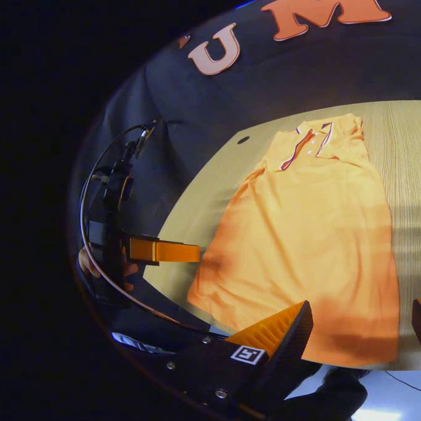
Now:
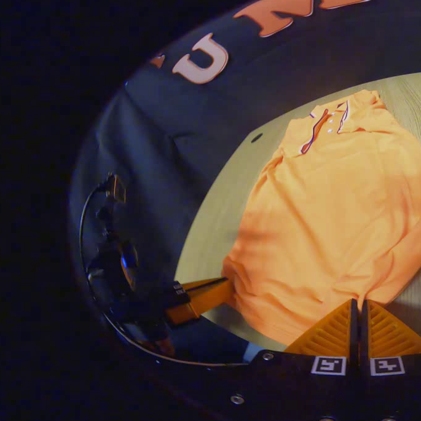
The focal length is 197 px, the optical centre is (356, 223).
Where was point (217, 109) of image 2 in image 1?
[214, 104]
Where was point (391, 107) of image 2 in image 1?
[368, 136]
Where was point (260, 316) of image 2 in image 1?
[231, 307]
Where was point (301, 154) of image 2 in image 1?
[281, 170]
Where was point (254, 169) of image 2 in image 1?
[236, 174]
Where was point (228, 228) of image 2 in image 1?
[206, 226]
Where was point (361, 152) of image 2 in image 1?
[331, 180]
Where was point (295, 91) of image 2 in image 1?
[288, 101]
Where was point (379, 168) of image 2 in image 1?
[342, 198]
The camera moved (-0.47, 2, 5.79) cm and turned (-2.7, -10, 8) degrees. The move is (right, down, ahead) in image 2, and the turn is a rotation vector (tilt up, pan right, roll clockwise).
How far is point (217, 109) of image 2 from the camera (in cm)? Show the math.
Match in image 1: (214, 104)
Lens distortion: too large to triangulate
Depth: about 50.0 cm
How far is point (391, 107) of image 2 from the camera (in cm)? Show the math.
Match in image 1: (368, 136)
Lens distortion: too large to triangulate
Depth: about 32.2 cm
